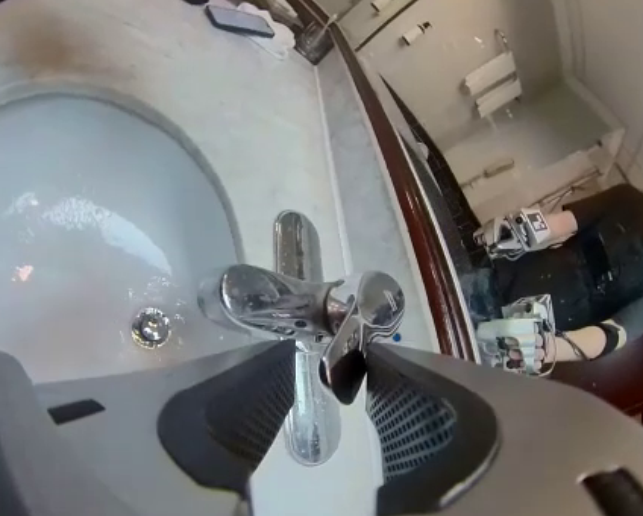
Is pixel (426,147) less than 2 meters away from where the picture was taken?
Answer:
yes
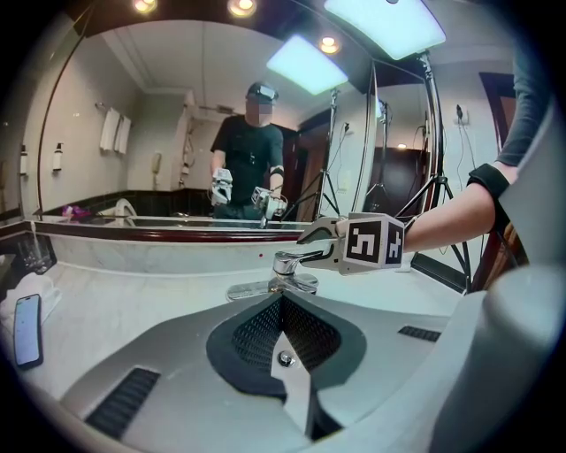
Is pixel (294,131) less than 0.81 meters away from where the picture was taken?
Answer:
no
